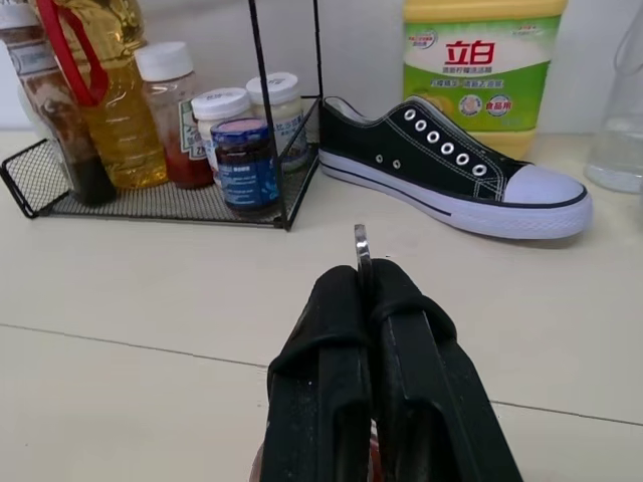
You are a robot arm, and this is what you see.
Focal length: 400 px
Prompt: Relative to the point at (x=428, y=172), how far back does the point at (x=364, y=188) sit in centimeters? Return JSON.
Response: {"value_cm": 6.9}

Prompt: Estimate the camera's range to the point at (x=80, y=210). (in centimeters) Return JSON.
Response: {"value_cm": 44.4}

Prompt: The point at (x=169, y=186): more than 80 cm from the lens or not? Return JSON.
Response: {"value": false}

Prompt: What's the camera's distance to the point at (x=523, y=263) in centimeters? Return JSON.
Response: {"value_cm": 32.0}

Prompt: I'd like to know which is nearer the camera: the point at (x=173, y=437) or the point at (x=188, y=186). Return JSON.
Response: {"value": "point at (x=173, y=437)"}

